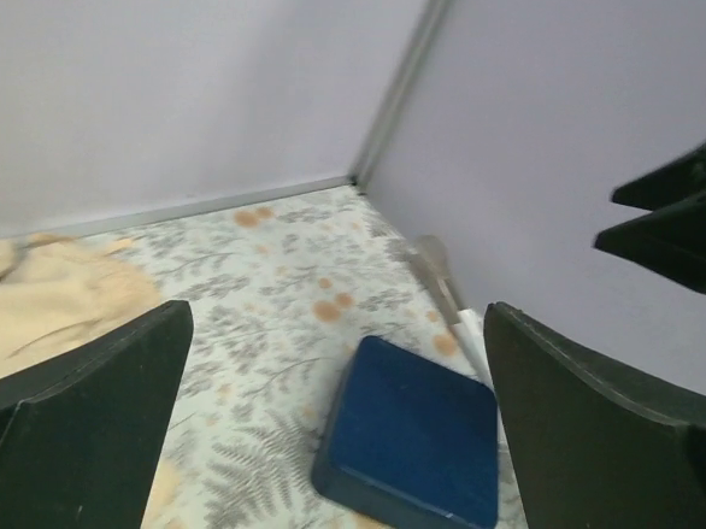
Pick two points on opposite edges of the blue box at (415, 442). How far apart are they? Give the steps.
Actual size ≈ 18.8 cm
Endpoints: (330, 411), (497, 472)
Size in the image = √((497 − 330)² + (472 − 411)²) = 178 px
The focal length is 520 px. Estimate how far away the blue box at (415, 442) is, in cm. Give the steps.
Depth = focal length × actual size / size in the image = 520 × 18.8 / 178 = 54.9 cm
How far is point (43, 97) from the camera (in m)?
0.55
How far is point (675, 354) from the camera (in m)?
0.71
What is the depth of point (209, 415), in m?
0.55
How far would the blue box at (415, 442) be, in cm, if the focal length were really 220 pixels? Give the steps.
Depth = focal length × actual size / size in the image = 220 × 18.8 / 178 = 23.2 cm
